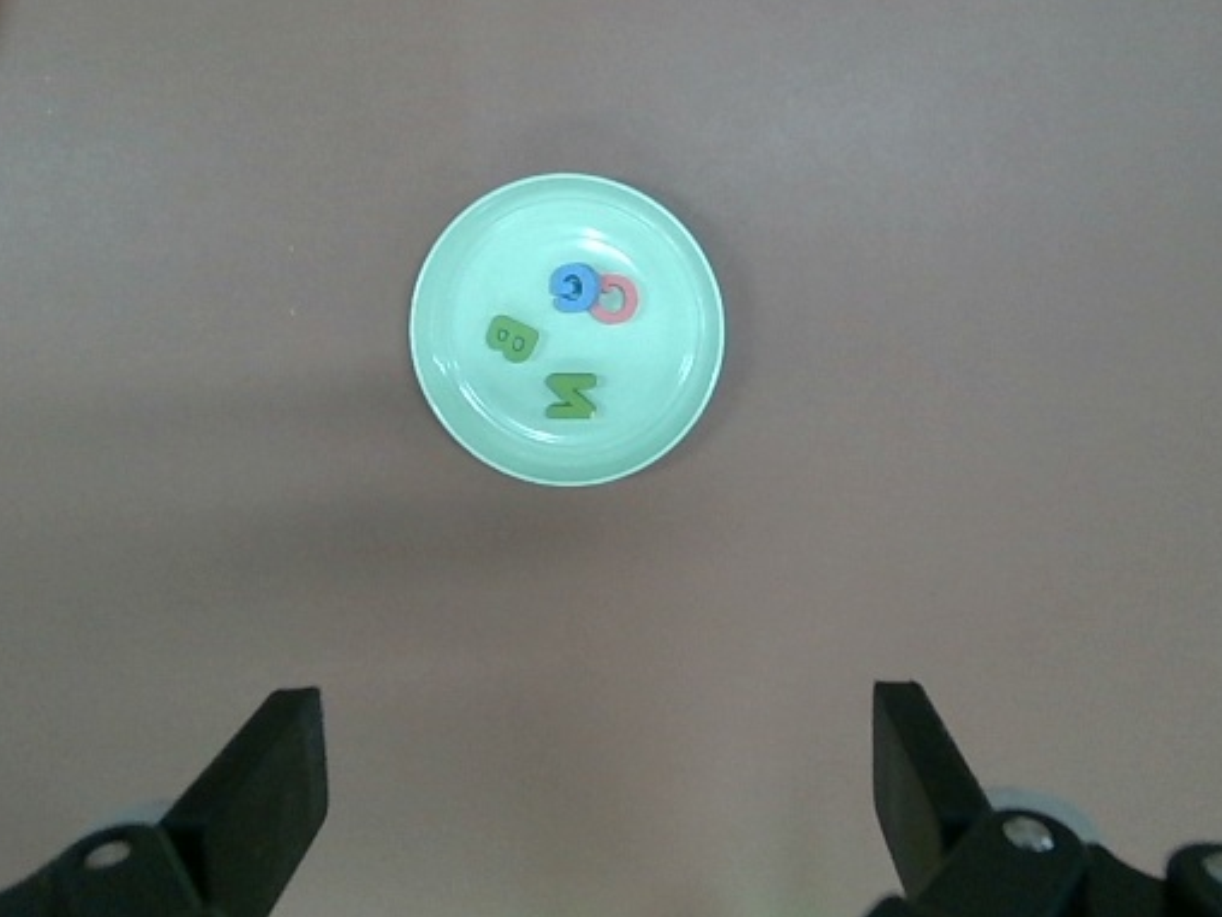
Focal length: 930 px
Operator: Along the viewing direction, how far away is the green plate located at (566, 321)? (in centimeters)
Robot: 60.8 cm
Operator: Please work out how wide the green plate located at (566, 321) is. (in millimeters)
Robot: 197 mm
